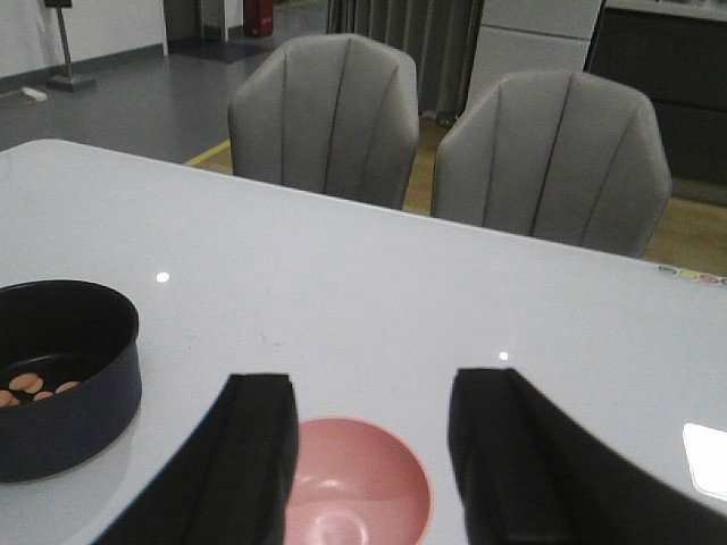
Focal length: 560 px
**I'd like to know which is nearer the camera: the empty pink bowl at (364, 488) or the spot at (620, 152). Return JSON.**
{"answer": "empty pink bowl at (364, 488)"}

**Which is nearest the camera out of the spot at (532, 454) and the spot at (536, 348)? Return JSON.**
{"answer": "spot at (532, 454)"}

**What depth does the camera see the spot at (319, 449) at (centimetres)? Return JSON.**
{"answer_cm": 43.7}

**Looking at this photo, what's the depth of the spot at (593, 403) (centimetres)? Return JSON.**
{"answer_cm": 56.4}

